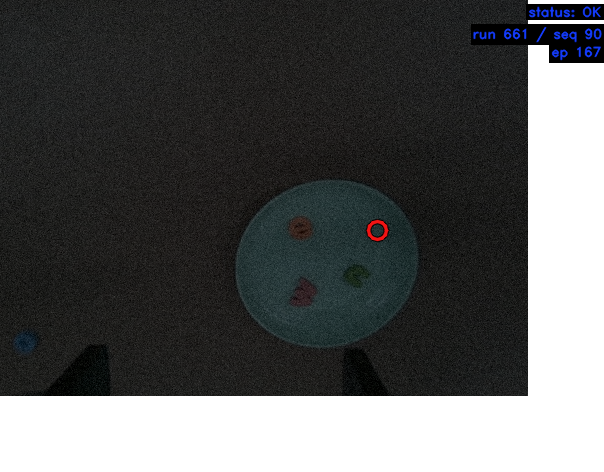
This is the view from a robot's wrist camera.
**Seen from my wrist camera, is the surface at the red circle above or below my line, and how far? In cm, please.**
0.6 cm up

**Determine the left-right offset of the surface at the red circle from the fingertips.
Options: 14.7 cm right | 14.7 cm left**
14.7 cm right

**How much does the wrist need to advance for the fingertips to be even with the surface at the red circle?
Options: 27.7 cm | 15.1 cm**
27.7 cm

